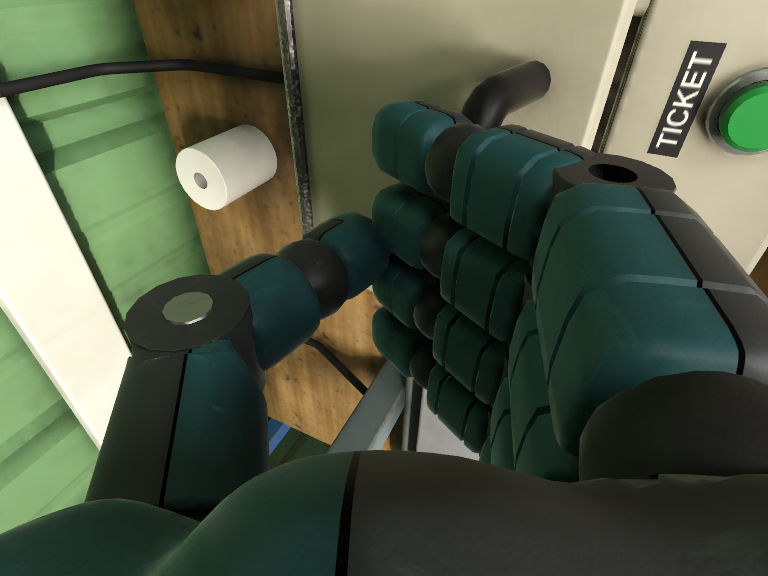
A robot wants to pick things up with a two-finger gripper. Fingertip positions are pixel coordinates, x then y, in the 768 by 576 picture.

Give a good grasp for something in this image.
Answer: [[199, 128], [246, 206]]

